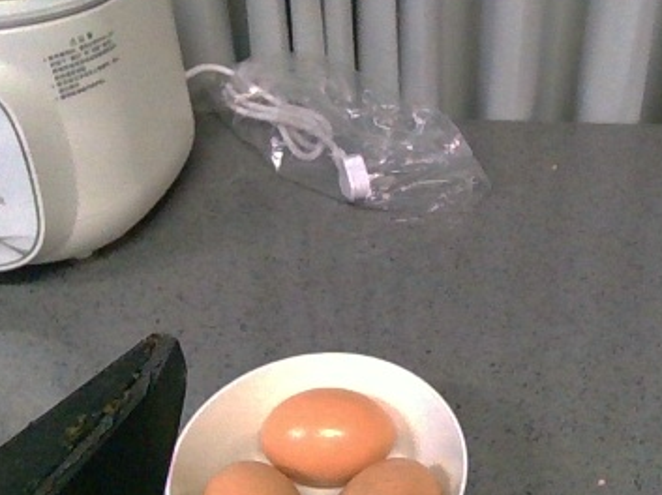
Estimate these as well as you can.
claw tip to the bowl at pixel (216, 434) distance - 25.0 centimeters
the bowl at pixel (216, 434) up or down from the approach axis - down
